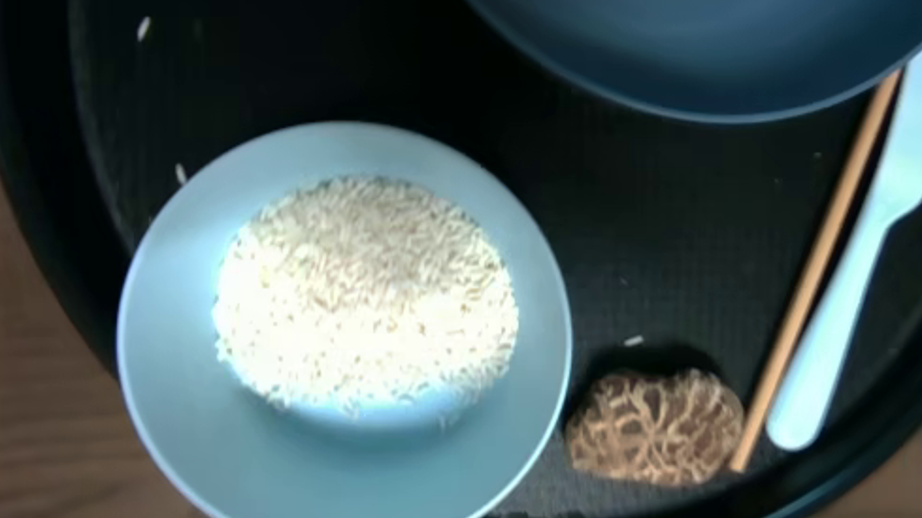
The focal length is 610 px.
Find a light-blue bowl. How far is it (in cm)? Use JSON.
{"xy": [338, 488], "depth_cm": 19.4}
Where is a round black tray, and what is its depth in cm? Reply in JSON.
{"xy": [677, 206], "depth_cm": 22.5}
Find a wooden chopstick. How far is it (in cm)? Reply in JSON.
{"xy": [877, 110], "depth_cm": 22.8}
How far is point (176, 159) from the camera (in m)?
0.197
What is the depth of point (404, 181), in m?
0.194
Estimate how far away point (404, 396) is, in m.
0.211
